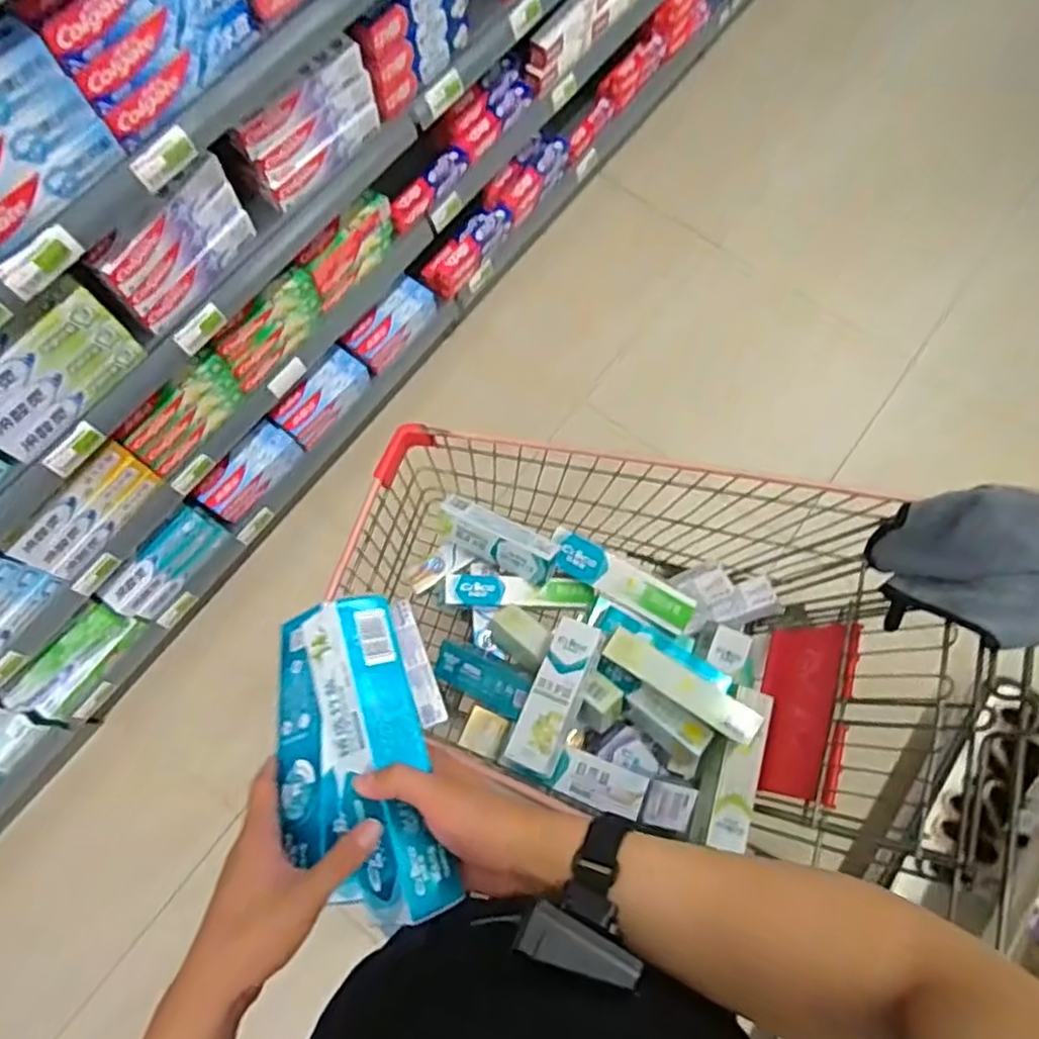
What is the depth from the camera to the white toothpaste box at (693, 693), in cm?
86.1
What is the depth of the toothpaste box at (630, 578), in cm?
98.5
